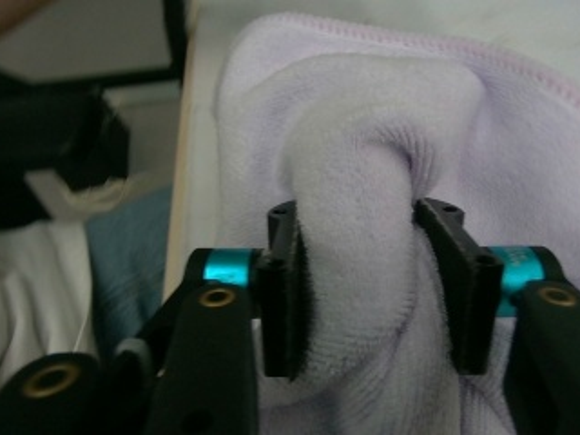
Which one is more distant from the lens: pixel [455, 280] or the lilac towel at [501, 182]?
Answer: lilac towel at [501, 182]
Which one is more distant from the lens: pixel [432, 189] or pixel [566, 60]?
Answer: pixel [566, 60]
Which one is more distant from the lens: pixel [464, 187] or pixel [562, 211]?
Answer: pixel [464, 187]
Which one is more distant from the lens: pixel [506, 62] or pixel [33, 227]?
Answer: pixel [33, 227]
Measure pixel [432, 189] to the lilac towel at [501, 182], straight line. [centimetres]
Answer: 3.2
